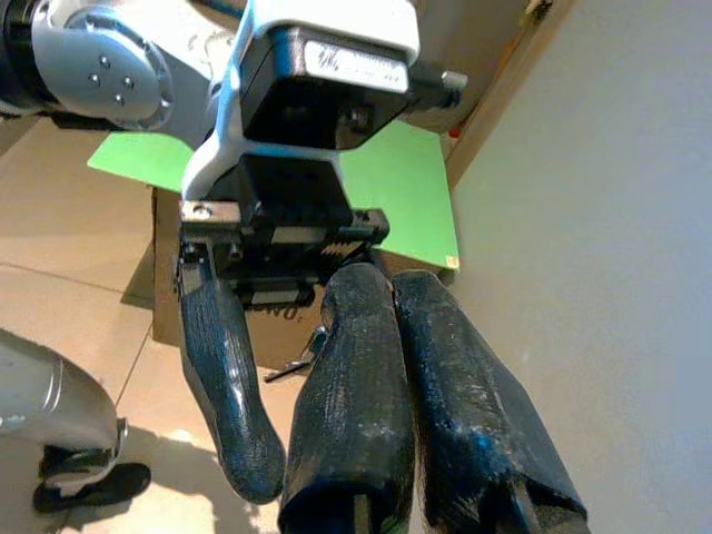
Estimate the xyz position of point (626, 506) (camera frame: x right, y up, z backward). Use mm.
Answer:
(211, -191, -344)

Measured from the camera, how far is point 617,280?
16.60 inches

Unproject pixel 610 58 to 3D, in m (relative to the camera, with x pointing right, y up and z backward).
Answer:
(0.308, 0.246, -0.534)

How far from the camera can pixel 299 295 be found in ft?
0.583

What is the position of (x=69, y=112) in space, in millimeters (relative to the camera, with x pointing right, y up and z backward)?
(-151, 79, -233)

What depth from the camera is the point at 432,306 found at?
0.079m

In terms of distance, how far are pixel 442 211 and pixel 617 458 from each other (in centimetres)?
54.3

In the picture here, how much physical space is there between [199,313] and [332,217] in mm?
52

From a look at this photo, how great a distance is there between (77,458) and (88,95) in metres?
0.549

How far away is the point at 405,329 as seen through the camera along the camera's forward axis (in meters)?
0.077

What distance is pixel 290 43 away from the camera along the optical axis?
0.106 metres

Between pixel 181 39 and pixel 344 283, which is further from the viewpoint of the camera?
pixel 181 39

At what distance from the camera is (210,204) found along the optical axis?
0.148 meters

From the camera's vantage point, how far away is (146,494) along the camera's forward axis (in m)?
0.793

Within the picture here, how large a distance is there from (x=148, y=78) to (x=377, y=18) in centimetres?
13.2

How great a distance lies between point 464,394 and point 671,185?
17.20 inches

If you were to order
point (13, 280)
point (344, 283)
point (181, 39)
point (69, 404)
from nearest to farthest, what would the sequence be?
1. point (344, 283)
2. point (181, 39)
3. point (69, 404)
4. point (13, 280)

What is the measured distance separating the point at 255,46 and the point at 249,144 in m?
0.037

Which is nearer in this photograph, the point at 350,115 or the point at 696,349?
the point at 350,115

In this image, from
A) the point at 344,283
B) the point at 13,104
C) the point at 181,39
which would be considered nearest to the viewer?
the point at 344,283

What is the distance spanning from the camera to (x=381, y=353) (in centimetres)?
6.6

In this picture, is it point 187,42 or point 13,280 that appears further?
point 13,280

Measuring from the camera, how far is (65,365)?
0.475 m
